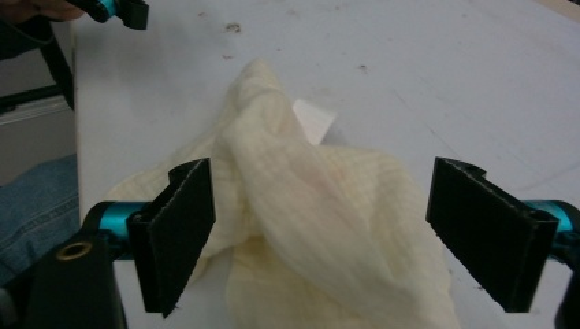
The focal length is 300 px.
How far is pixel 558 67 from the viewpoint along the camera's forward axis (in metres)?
0.276

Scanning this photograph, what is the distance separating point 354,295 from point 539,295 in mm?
119

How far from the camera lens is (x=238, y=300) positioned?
166 millimetres

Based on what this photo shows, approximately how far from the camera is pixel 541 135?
230mm

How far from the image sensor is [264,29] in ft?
1.088

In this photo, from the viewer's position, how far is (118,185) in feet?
0.708

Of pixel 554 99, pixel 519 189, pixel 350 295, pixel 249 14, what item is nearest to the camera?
pixel 350 295

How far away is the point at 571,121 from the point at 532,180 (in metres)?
0.078

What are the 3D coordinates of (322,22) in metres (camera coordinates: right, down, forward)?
(0.037, -0.160, 0.336)

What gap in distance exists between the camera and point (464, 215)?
8.5cm

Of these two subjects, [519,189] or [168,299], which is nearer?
[168,299]

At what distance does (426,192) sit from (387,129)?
0.061 m

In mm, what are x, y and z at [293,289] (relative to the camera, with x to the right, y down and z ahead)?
(2, 70, 167)

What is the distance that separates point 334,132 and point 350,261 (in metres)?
0.134

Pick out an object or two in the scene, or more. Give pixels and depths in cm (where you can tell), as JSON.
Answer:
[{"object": "small white tag", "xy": [312, 119]}, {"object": "cloth", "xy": [308, 206], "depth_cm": 13.1}]

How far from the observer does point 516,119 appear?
0.787ft

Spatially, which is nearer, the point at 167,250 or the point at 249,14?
the point at 167,250

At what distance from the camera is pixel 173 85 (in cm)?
28.0
